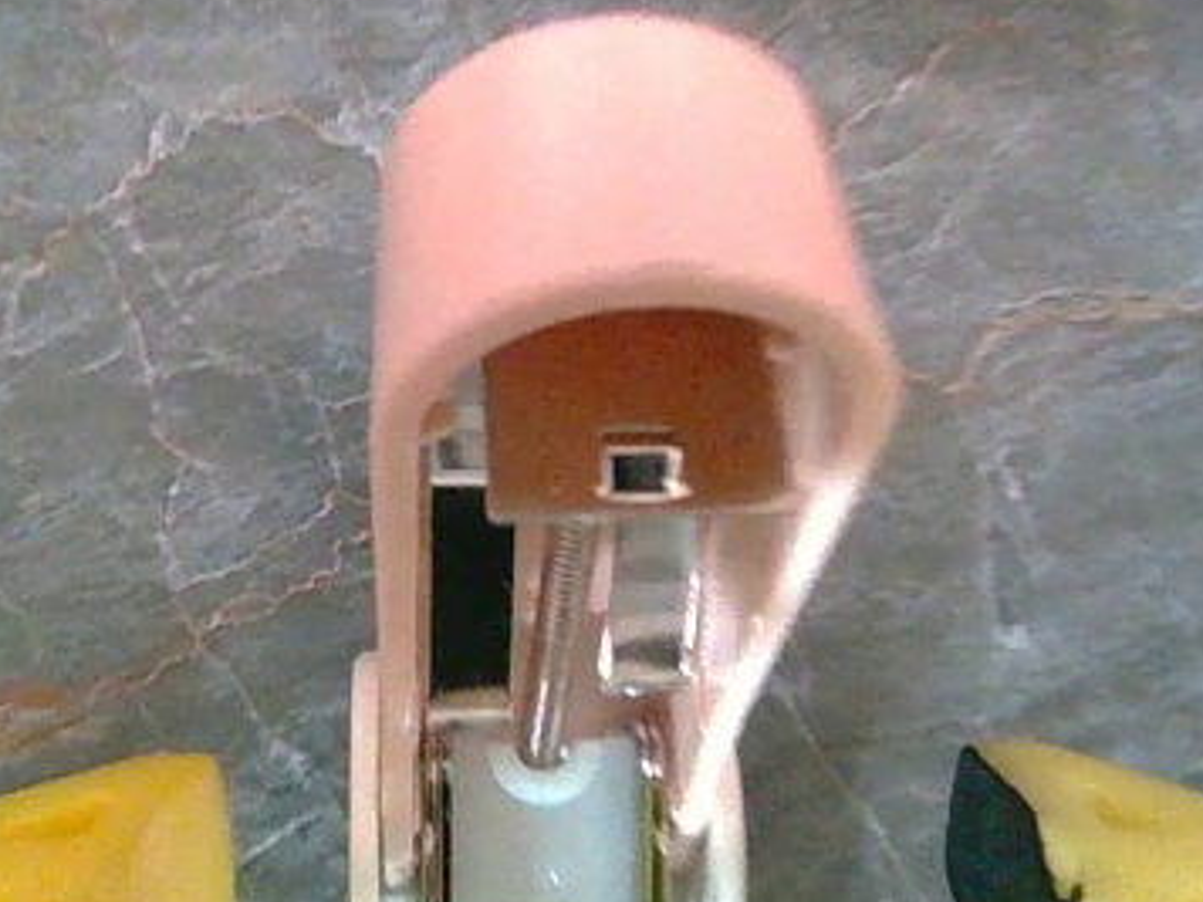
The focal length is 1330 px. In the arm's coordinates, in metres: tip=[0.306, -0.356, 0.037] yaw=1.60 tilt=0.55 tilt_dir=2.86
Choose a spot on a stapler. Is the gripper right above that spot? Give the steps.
Stapler: at (636, 366)
Where the gripper would land: (581, 819)
Error right in the image: about -0.003 m
Error up in the image: about 0.031 m
Image right, in the arm's axes = (cos(yaw), sin(yaw)) = (cos(1.60), sin(1.60)) = (-0.029, 1.000)
Image up, in the arm's axes = (-sin(yaw), cos(yaw)) = (-1.000, -0.029)
Move = error right * image right + error up * image up = -0.003 * (-0.029, 1.000) + 0.031 * (-1.000, -0.029) = (-0.031, -0.004) m
New position = tip + move = (0.306, -0.356) + (-0.031, -0.004) = (0.275, -0.360) m
Length of the move = sqrt((-0.031)^2 + (-0.004)^2) = 0.031 m
Lined up (within 0.02 m)? 0.031 >= 0.02, so no
